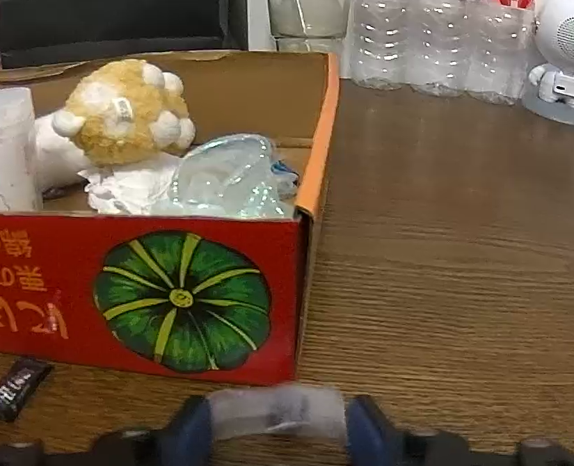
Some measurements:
The real-world distance between the surface at (129, 83) and the surface at (204, 1) is approximately 23.7 cm.
The distance from the surface at (548, 151) to the surface at (333, 362) is 31.8 cm.
Measured in 3D, the distance from the surface at (414, 89) to the surface at (94, 11) is 34.0 cm.
From where the picture was taken, the surface at (333, 362) is about 19.5 cm away.
The surface at (548, 151) lies at roughly 40.3 cm from the camera.
